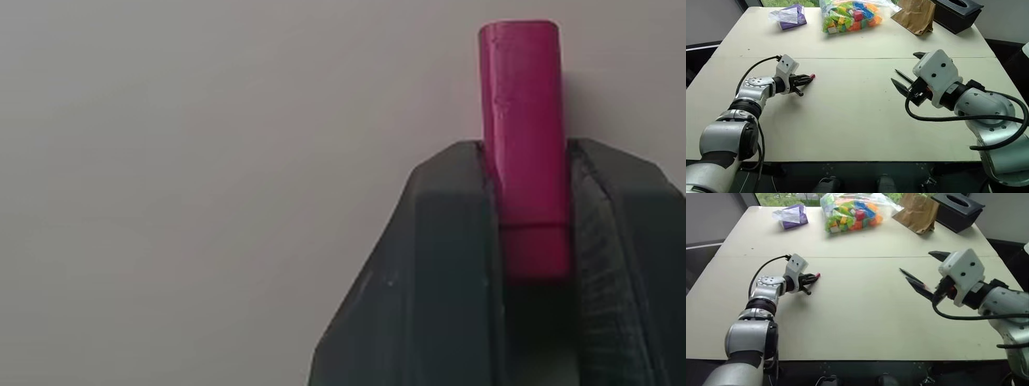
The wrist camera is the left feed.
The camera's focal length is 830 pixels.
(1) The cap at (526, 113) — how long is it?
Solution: about 31 mm
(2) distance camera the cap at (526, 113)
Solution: about 94 mm
